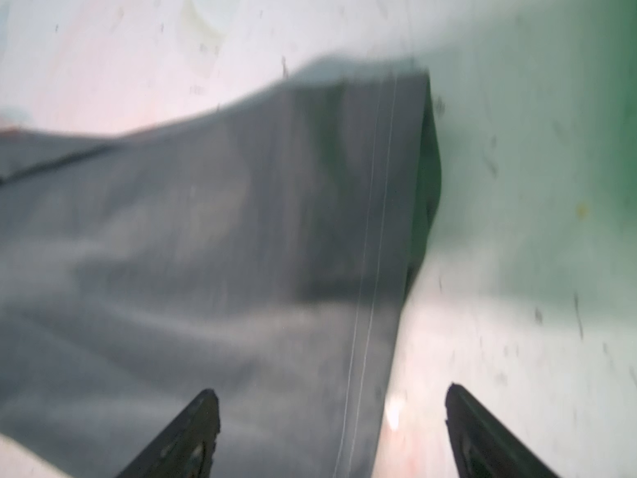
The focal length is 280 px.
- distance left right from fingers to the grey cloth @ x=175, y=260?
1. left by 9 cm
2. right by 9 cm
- 1.
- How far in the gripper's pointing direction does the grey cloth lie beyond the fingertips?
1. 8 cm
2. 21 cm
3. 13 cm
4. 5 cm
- 1.
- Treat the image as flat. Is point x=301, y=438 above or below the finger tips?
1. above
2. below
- 2.
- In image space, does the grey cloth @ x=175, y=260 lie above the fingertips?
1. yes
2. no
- 1.
